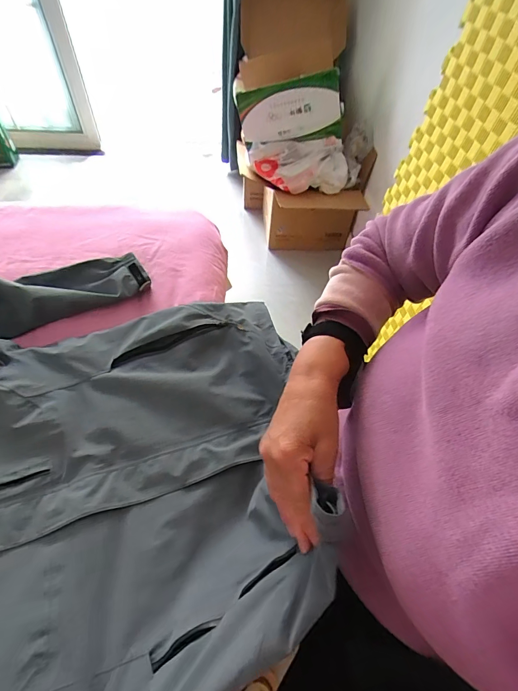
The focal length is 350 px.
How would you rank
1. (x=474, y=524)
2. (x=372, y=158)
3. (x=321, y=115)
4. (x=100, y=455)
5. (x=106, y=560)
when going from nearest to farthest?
(x=474, y=524) < (x=106, y=560) < (x=100, y=455) < (x=321, y=115) < (x=372, y=158)

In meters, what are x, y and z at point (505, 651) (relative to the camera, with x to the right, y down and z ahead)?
(0.140, 0.173, 0.197)

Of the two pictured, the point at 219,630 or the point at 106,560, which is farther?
the point at 106,560

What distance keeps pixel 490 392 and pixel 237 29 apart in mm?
2183

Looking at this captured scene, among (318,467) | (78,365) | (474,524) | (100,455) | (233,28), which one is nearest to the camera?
(474,524)

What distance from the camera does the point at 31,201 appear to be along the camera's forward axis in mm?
2017

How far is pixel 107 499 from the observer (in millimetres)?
456

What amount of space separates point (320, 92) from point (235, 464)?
1.23 m

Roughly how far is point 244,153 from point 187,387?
4.027 feet

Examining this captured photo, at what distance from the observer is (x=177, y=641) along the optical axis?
1.135 ft

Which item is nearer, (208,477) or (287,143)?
(208,477)

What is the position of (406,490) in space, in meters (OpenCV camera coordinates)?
(0.109, 0.107, 0.257)

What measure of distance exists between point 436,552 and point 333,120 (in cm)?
139.5

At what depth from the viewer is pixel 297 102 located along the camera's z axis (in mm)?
1181

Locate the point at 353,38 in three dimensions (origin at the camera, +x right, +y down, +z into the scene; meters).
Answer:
(0.402, -1.309, 1.484)

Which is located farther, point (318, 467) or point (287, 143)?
point (287, 143)

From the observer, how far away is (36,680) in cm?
34.8

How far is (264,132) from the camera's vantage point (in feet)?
4.08

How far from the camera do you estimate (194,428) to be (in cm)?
51.5

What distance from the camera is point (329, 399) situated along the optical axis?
12.49 inches

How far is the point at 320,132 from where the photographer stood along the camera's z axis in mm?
1248

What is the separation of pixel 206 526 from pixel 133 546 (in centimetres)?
9.1

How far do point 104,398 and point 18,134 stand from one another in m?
2.00
